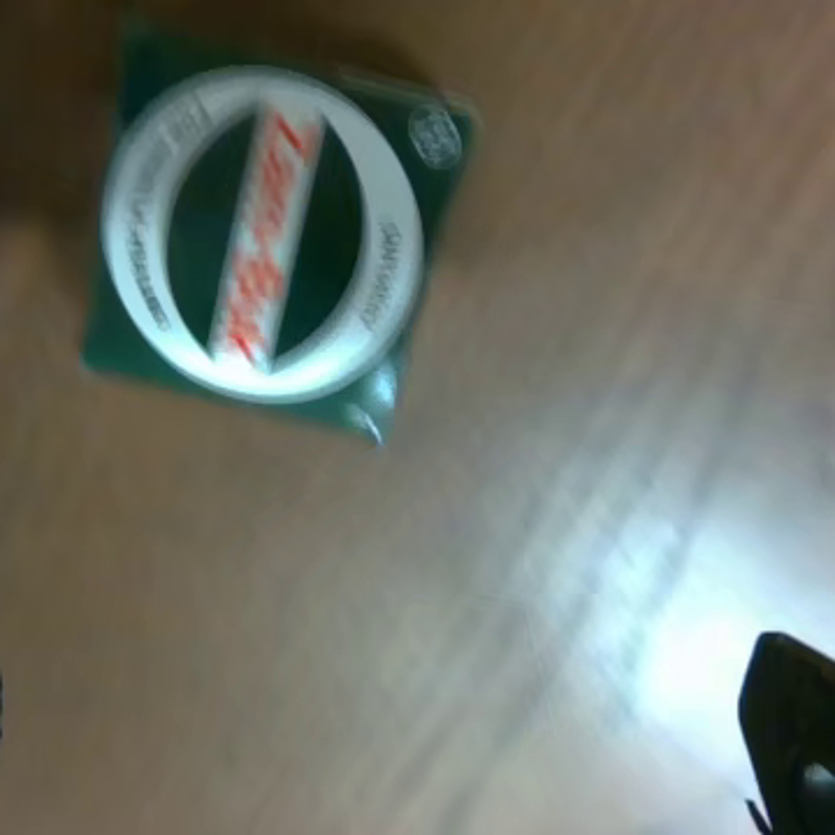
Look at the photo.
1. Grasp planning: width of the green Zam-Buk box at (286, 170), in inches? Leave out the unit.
2.3
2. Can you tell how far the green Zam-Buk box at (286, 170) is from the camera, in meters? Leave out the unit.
0.130
